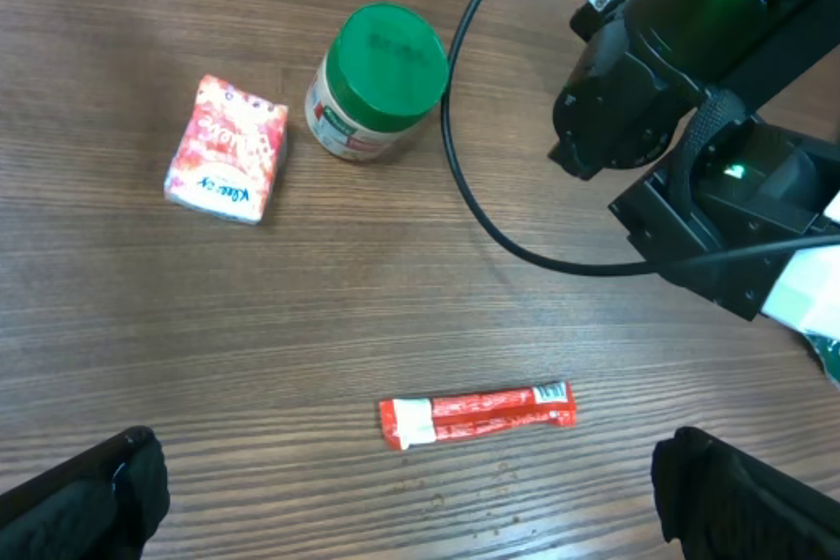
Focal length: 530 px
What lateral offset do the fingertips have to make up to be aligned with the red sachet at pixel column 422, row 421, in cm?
Looks like 0.4 cm right.
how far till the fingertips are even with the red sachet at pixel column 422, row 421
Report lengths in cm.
About 19.8 cm.
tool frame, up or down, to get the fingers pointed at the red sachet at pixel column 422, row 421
Go down.
